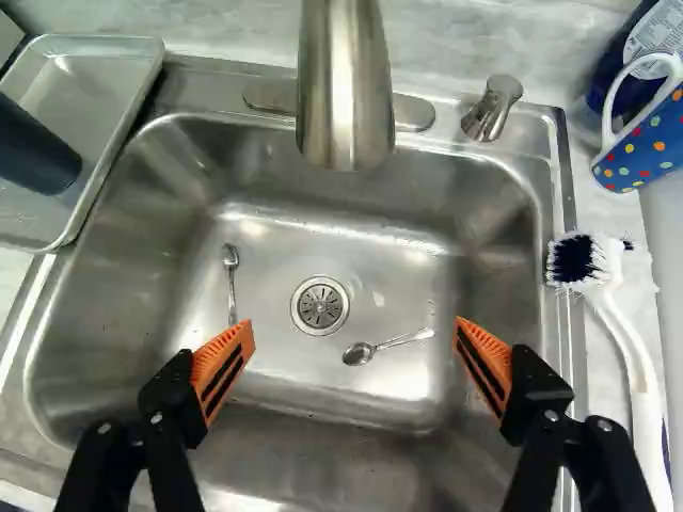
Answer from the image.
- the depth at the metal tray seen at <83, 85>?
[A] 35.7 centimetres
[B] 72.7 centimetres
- A
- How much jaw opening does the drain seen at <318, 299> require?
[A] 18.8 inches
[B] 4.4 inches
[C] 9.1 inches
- B
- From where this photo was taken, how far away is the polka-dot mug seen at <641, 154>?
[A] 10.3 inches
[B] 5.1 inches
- A
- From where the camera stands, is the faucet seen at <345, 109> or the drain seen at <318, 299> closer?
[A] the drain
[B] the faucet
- B
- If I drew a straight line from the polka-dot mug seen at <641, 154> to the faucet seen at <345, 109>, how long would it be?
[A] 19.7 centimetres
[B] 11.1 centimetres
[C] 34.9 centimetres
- C
